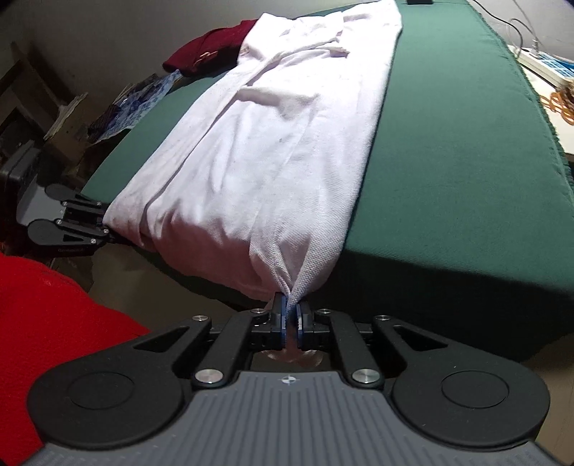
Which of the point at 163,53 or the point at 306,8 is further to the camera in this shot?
the point at 163,53

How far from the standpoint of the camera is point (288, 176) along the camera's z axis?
0.191 metres

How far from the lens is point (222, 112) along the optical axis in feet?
1.081

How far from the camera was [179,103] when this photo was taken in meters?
0.490

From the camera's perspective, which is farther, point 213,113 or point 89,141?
point 89,141

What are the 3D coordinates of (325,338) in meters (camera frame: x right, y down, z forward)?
(0.013, 0.040, 0.087)

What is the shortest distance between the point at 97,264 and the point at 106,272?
231 millimetres

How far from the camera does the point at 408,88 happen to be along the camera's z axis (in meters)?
0.214

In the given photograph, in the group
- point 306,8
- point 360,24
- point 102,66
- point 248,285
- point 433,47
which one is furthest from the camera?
point 102,66

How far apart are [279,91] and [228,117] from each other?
7.8 cm

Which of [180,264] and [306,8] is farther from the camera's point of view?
[306,8]

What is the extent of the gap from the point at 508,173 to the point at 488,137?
1.53 inches

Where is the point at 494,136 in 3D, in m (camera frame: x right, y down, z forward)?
(0.157, -0.068, 0.145)

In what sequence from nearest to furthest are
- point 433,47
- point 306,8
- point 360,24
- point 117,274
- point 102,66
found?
point 433,47 < point 360,24 < point 306,8 < point 102,66 < point 117,274

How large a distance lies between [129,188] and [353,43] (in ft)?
1.227

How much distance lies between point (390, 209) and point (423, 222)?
0.88 inches

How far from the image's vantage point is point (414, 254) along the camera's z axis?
0.423 feet

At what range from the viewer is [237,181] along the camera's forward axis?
223 mm

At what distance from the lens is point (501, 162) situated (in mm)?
132

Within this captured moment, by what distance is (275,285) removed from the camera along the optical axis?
0.157 m

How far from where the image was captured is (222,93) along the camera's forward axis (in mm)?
353

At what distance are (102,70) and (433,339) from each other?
1863 millimetres

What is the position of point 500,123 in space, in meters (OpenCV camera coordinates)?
(0.173, -0.084, 0.148)
